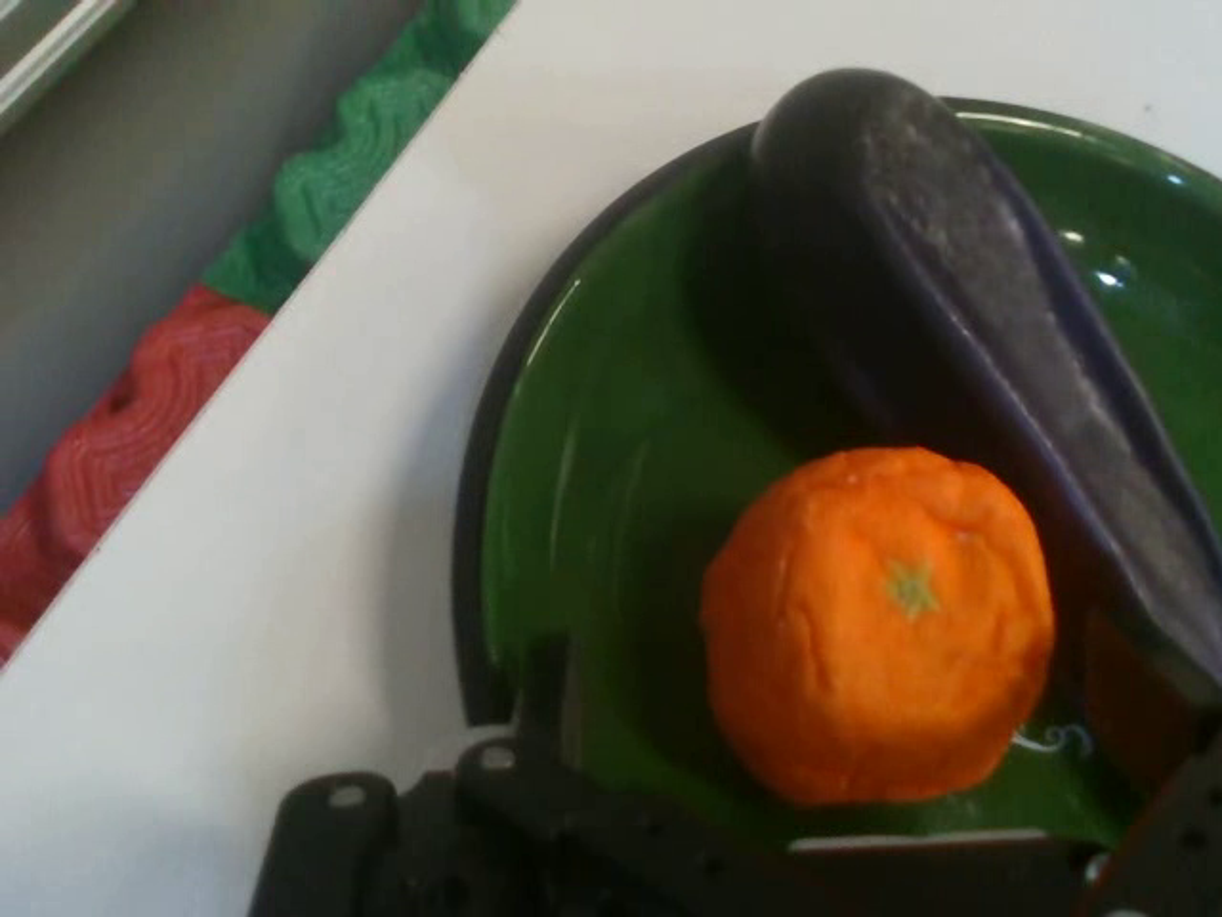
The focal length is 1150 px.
Looking at the picture, what's the actual width of the orange fruit at <875, 606>? -> 60 mm
How far is the green plate at <646, 400> from where the picture was taken? -> 243 mm
Tell me: the eggplant at <927, 281> or the orange fruit at <875, 606>, which is nearer the camera? -> the orange fruit
